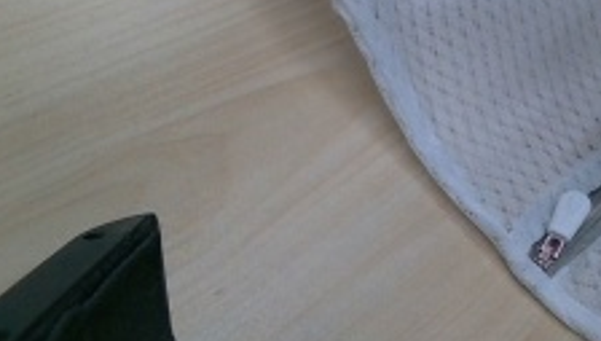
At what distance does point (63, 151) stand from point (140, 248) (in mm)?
111

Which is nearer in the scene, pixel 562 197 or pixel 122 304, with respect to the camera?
pixel 122 304

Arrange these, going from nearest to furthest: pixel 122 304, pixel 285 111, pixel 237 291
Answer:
pixel 122 304, pixel 237 291, pixel 285 111

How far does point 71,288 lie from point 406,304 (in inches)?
4.65

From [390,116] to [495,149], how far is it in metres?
0.039

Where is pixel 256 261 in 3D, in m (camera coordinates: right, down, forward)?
(-0.013, 0.027, 0.175)

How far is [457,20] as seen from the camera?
222 millimetres

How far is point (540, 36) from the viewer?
22.4 centimetres

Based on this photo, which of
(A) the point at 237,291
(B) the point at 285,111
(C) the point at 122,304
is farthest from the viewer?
(B) the point at 285,111

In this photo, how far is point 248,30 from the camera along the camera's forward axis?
0.720 feet

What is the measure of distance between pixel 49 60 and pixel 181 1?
0.051m

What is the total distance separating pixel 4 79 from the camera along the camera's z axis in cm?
19.9

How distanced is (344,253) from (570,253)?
0.241ft

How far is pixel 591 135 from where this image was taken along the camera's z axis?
8.05 inches

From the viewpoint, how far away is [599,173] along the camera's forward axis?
197mm

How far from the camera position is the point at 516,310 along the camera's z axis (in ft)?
0.569

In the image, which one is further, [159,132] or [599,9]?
[599,9]

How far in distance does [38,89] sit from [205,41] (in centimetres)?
5.7

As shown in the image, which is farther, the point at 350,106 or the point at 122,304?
the point at 350,106

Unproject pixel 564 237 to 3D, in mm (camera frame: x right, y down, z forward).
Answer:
(85, 22, 179)

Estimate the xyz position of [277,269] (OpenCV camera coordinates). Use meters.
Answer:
(-0.006, 0.030, 0.175)

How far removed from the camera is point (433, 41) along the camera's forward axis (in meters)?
0.215

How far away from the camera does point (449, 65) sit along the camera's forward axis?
0.698 feet
